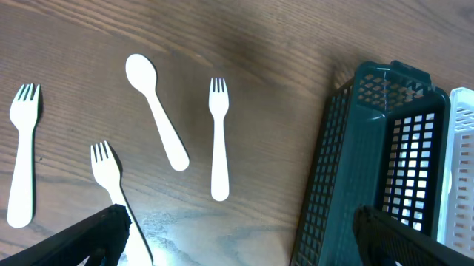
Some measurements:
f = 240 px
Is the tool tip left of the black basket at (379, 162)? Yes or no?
Yes.

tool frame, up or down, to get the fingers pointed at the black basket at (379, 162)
It's down.

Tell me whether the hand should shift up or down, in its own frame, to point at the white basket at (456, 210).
Shift down.

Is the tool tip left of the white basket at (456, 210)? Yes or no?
Yes.

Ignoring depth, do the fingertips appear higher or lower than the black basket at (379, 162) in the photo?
In the photo, the fingertips appear lower than the black basket at (379, 162).

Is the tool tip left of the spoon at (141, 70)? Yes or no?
No.

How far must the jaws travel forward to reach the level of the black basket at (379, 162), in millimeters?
That'd be 224 mm.

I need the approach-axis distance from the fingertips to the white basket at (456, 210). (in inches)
Estimated 7.7 in.

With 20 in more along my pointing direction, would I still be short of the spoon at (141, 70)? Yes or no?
No.

